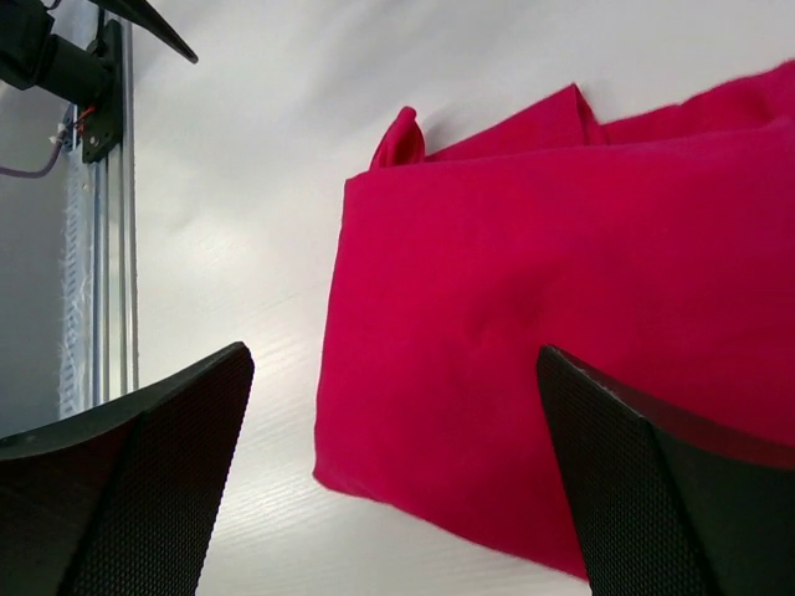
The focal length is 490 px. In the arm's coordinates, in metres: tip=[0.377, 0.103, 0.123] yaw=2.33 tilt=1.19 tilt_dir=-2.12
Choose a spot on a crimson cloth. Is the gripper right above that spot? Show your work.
Crimson cloth: pixel (627, 242)
Where the gripper would land: (475, 372)
Error right in the picture ≈ 0.062 m
Error up in the picture ≈ 0.048 m
Picture right, in the arm's axes = (cos(yaw), sin(yaw)) = (cos(2.33), sin(2.33)) = (-0.688, 0.725)
Picture up, in the arm's axes = (-sin(yaw), cos(yaw)) = (-0.725, -0.688)
Move = error right × picture right + error up × picture up = 0.062 × (-0.688, 0.725) + 0.048 × (-0.725, -0.688) = (-0.077, 0.012) m
Target = tip + move = (0.377, 0.103) + (-0.077, 0.012) = (0.300, 0.115) m
Length of the move = √((-0.077)² + 0.012²) = 0.078 m
Lined up (within 0.02 m)? 0.078 ≥ 0.02, so no
